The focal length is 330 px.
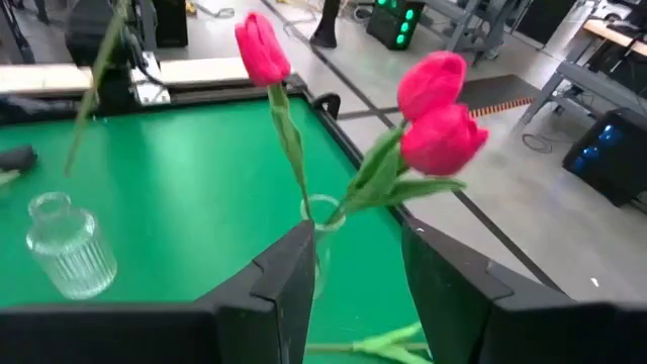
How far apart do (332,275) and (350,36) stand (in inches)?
132.01

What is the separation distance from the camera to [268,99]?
2.396 feet

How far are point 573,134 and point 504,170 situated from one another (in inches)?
46.09

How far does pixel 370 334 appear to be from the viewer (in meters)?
0.403

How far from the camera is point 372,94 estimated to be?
2.618m

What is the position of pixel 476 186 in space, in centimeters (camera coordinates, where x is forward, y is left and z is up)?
(204.0, -96.3, -3.9)

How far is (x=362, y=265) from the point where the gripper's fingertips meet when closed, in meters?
0.381

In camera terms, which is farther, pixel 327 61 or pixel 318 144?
pixel 327 61

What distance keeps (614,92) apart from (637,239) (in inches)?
40.16

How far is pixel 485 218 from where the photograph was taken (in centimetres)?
185.1

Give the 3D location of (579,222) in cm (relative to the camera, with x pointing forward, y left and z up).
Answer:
(200.5, -158.9, -26.4)

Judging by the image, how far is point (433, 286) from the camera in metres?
0.080

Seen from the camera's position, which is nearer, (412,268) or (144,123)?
(412,268)

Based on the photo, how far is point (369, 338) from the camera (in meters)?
0.400

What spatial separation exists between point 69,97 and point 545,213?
7.635 ft

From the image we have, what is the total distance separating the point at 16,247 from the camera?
0.396 meters

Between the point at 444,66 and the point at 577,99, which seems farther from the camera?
the point at 577,99

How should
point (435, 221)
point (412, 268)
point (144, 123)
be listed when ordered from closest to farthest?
1. point (412, 268)
2. point (144, 123)
3. point (435, 221)

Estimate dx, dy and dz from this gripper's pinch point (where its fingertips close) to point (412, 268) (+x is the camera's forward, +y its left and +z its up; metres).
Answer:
(-0.016, -0.015, -0.007)

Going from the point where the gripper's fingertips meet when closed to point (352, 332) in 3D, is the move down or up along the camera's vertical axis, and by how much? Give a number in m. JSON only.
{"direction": "down", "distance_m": 0.168}

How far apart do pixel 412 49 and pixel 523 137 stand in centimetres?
150.0

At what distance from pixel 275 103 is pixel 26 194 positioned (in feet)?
1.405

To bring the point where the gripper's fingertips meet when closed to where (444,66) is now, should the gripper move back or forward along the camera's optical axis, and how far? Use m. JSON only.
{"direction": "forward", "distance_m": 0.073}

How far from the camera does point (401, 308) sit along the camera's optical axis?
1.430ft

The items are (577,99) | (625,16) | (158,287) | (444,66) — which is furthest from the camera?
(577,99)

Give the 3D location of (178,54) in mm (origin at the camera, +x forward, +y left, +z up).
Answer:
(2539, 1118, 980)

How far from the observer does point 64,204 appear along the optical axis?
30.9 cm
